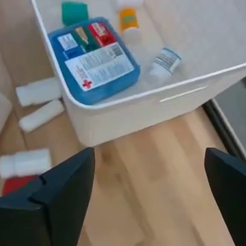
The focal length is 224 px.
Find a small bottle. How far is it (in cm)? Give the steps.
Location: (164, 61)
Opposite edges: (154, 58), (173, 71)
Apparent span = sqrt((173 - 154)^2 + (71 - 58)^2) = 23 px
True span ≈ 4.5 cm
Depth = focal length * true span / apparent span = 224 * 4.5 / 23 = 43.8 cm
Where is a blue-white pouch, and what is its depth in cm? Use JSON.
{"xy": [94, 58], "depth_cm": 40.4}
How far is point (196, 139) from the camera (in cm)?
46.6
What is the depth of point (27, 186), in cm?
6.7
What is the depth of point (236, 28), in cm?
34.3
